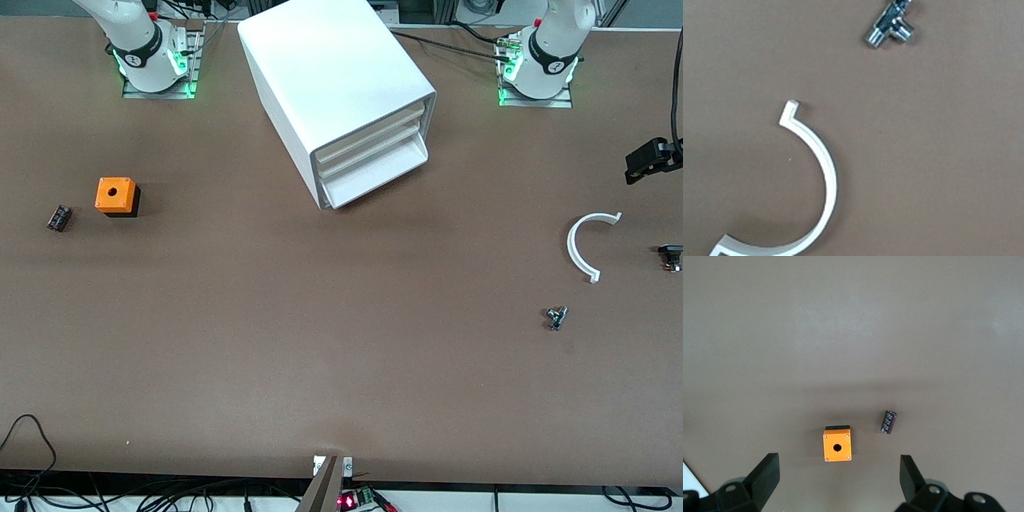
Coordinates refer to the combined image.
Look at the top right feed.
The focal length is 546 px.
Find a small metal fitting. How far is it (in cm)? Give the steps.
Position in the image: (894, 23)
Endpoints: (881, 15), (911, 36)
Apparent size = √((911 − 881)² + (36 − 15)²) = 37 px
Physical size ≈ 3.6 cm
Distance from the camera = focal length × physical size ÷ apparent size = 546 × 3.6 ÷ 37 = 53.1 cm
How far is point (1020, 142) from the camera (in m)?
0.572
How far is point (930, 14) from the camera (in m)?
0.547
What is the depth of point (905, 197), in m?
0.586
